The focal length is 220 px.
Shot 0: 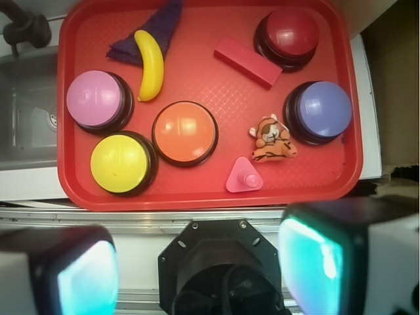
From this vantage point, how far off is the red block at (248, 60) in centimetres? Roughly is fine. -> 28
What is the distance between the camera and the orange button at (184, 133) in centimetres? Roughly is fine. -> 26
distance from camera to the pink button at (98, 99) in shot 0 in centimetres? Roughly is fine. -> 26
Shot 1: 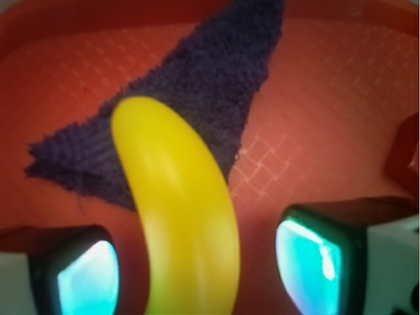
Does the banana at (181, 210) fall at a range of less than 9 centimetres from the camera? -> yes
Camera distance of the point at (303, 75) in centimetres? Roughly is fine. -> 10
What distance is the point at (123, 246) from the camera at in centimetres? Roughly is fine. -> 8
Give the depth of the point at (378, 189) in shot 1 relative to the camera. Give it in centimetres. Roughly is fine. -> 8
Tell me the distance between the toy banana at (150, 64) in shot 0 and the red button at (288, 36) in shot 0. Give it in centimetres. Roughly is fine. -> 18
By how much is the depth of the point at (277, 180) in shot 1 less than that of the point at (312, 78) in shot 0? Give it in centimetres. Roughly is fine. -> 21
